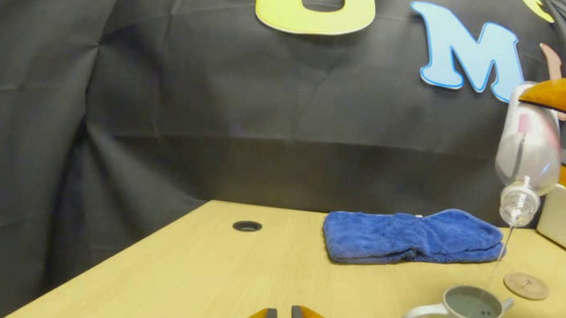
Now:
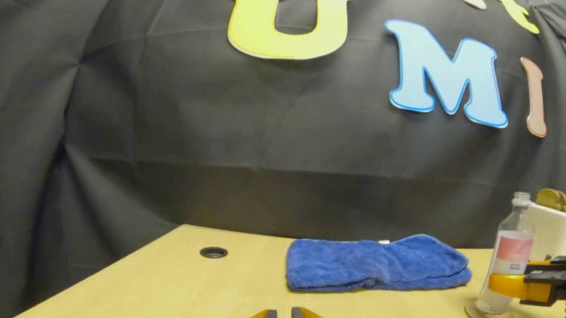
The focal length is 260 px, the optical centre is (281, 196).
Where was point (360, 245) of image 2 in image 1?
[396, 218]
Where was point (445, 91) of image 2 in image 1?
[473, 70]
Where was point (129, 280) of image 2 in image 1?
[160, 254]
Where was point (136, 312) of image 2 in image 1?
[171, 285]
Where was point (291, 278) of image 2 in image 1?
[333, 248]
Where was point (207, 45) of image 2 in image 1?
[234, 21]
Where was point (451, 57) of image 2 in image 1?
[476, 38]
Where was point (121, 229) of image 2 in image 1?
[146, 207]
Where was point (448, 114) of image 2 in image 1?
[477, 92]
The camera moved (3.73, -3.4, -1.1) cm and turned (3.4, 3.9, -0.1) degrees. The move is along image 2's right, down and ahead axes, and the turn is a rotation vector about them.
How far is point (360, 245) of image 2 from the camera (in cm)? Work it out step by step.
In image 1: (396, 218)
Lens distortion: too large to triangulate
Depth ≈ 51.5 cm
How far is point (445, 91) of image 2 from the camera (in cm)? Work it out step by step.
In image 1: (473, 70)
Lens distortion: too large to triangulate
Depth ≈ 54.3 cm
